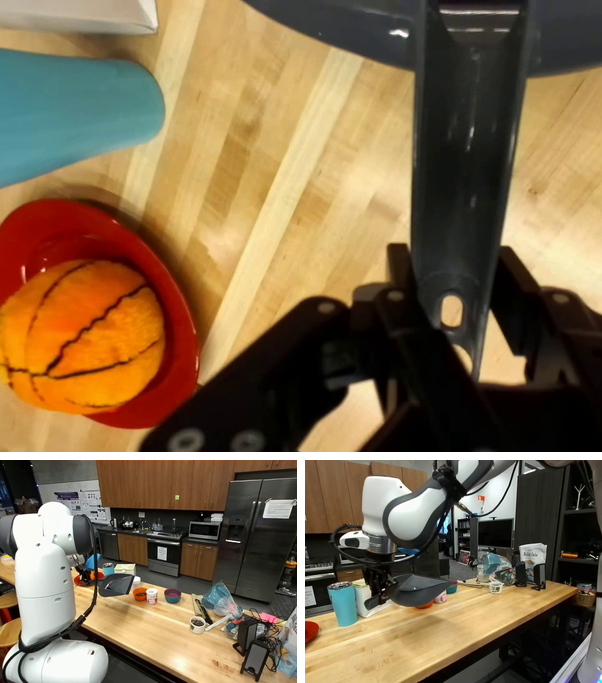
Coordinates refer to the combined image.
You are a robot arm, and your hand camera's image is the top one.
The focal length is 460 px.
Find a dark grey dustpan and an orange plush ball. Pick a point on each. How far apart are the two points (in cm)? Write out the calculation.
Dark grey dustpan: pixel (466, 157), depth: about 15.9 cm
Orange plush ball: pixel (85, 340), depth: about 37.7 cm
Offset in the image plane: about 29.1 cm
Depth offset = 37.7 - 15.9 = 21.8 cm
Total distance = sqrt(offset in the image plane^2 + depth offset^2) = sqrt(29.1^2 + 21.8^2) = 36.4 cm
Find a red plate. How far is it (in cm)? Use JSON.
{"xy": [184, 351], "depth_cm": 44.7}
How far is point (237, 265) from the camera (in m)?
0.418
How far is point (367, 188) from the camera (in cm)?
35.9
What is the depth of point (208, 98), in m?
0.379
